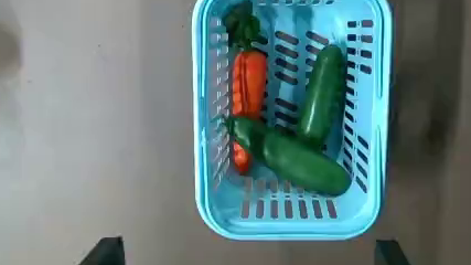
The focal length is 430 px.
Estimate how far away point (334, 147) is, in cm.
58.7
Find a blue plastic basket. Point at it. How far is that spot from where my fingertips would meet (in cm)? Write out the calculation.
Where the fingertips would meet: at (252, 243), depth ≈ 15.6 cm
Blue plastic basket: at (304, 13), depth ≈ 57.0 cm
Forward = object depth - fingertip depth = 57.0 - 15.6 = 41.4 cm
Right of the fingertips ≈ 4.7 cm
Down from the fingertips ≈ -16.1 cm
Distance = √(forward² + right² + down²) = √(41.4² + 4.7² + (-16.1)²) = 44.7 cm
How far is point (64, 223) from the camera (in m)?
0.608
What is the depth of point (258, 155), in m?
0.528
